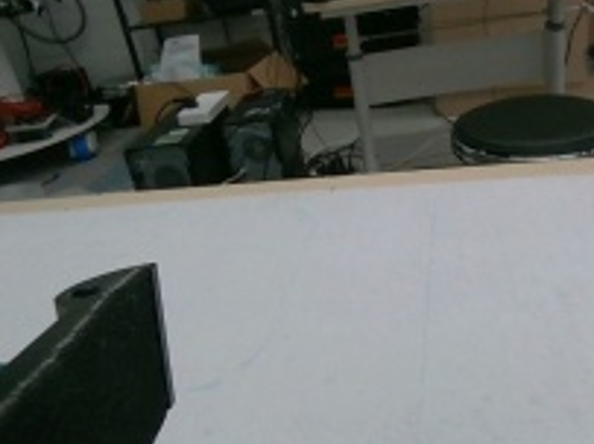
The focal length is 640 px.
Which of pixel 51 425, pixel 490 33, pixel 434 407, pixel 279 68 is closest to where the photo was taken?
pixel 51 425

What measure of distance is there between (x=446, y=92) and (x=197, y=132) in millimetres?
746

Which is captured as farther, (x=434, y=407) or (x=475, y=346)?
(x=475, y=346)

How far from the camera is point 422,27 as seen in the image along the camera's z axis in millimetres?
2609

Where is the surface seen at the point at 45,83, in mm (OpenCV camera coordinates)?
(-1149, -638, 3176)

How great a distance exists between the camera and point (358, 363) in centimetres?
26.2

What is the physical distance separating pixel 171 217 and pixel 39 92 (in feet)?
9.689

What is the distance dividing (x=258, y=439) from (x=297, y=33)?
2810 mm

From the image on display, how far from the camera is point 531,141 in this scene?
106.9cm

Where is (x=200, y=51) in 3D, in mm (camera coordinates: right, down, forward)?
(-390, -713, 2798)

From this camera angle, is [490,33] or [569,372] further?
[490,33]

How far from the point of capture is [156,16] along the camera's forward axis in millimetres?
3093

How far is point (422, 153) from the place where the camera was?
2.331 metres

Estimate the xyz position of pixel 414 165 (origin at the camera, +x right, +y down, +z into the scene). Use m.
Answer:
(0.421, -0.202, 2.249)

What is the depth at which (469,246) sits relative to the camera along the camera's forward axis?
333 mm

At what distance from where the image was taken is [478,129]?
1.168 meters

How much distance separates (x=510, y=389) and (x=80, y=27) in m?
3.423

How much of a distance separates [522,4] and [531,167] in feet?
7.195

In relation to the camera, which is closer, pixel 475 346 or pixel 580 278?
pixel 475 346

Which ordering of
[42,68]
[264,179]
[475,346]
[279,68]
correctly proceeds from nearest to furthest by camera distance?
[475,346], [264,179], [279,68], [42,68]

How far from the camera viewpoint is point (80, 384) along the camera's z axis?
0.250ft

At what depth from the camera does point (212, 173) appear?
1779mm

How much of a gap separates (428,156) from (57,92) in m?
1.828
